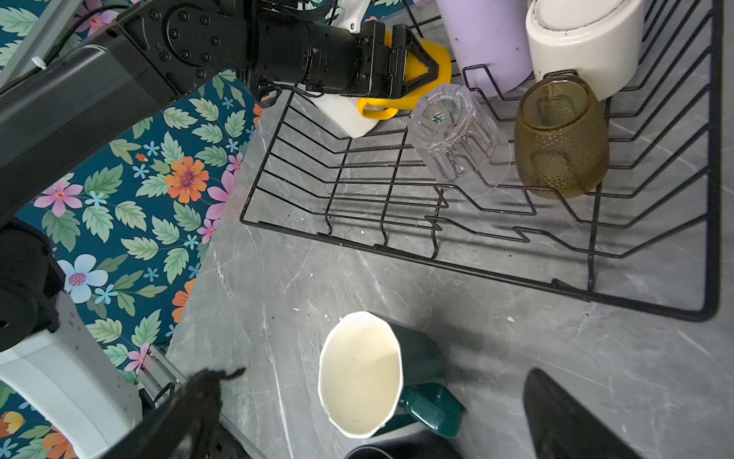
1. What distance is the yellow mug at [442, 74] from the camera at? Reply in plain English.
In this image, the depth of the yellow mug at [442, 74] is roughly 14 in.
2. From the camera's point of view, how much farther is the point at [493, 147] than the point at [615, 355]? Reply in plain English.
Behind the point at [615, 355], at a greater camera distance, sits the point at [493, 147], by 2 in.
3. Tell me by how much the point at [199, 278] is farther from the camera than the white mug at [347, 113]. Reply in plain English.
The depth of the point at [199, 278] exceeds that of the white mug at [347, 113] by 10 in.
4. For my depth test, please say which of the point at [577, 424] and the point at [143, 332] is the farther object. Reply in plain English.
Depth comparison of the point at [577, 424] and the point at [143, 332]: the farther is the point at [143, 332].
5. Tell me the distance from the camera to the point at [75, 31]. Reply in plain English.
The camera sees the point at [75, 31] at a depth of 23 in.
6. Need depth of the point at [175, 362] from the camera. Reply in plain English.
The z-distance from the camera to the point at [175, 362] is 25 in.
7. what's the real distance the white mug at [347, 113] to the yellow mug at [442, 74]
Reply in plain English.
The real-world distance between the white mug at [347, 113] and the yellow mug at [442, 74] is approximately 6 in.
